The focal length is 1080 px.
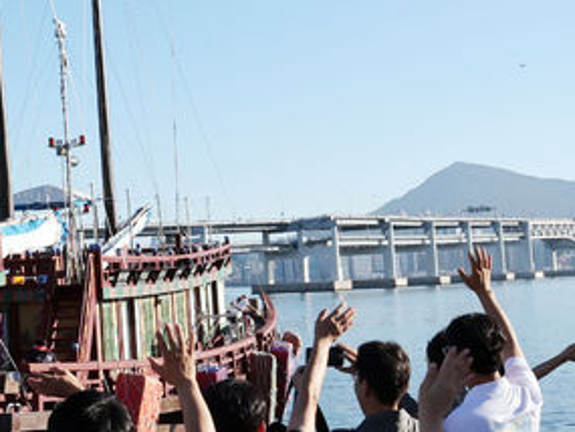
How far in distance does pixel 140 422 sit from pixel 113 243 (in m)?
7.97

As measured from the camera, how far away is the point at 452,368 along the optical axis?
3745 mm

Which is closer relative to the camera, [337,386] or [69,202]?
[69,202]

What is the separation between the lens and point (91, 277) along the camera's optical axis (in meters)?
19.7

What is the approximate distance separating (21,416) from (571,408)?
2703cm

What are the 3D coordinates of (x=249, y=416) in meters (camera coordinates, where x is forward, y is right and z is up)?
(4.28, -0.16, -0.78)

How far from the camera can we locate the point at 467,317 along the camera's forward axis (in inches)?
198

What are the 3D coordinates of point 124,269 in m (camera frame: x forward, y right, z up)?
(20.96, -3.20, -1.05)

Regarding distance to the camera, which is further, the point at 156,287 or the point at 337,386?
the point at 337,386

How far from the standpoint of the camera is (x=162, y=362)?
4.14 metres

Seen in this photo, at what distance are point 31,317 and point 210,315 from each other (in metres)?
6.76

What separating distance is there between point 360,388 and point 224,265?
23.7 m

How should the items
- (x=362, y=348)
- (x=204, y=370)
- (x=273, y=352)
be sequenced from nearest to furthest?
(x=362, y=348)
(x=204, y=370)
(x=273, y=352)

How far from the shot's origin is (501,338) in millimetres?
5180

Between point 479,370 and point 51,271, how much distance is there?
16.0 metres

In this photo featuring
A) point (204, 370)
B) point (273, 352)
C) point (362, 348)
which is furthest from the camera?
point (273, 352)

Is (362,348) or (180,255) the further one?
(180,255)

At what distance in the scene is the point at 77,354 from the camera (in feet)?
61.6

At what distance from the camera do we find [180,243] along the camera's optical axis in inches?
1056

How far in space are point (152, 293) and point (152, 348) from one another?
1116 mm

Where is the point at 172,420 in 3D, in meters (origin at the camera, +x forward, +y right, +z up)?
(20.71, -2.21, -3.90)

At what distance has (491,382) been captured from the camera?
16.7 feet

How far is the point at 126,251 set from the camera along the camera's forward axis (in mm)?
25118
